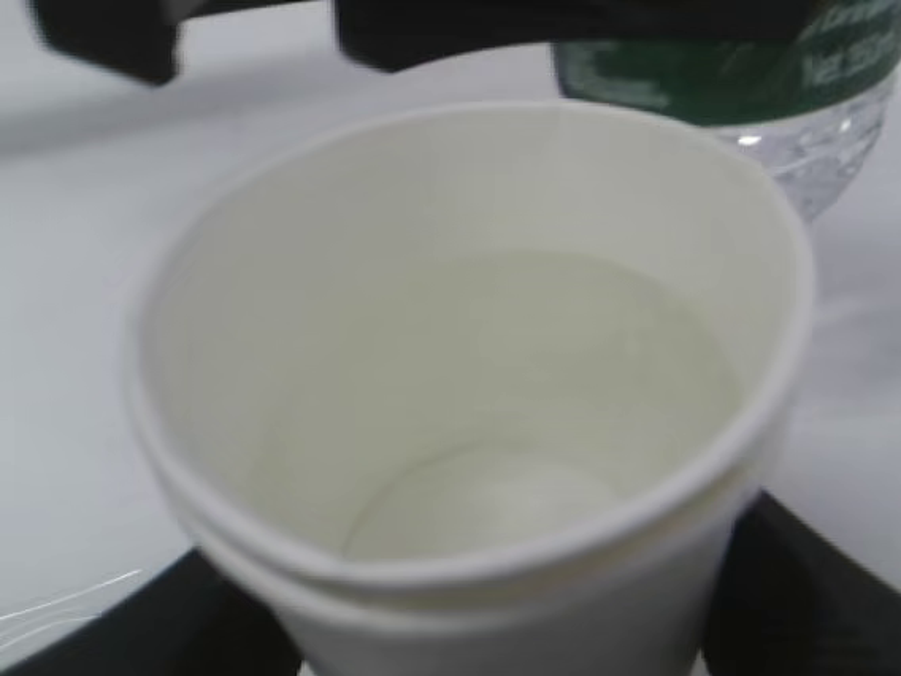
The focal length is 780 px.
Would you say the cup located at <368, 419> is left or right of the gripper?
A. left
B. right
A.
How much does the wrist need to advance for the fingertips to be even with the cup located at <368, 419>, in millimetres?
12 millimetres
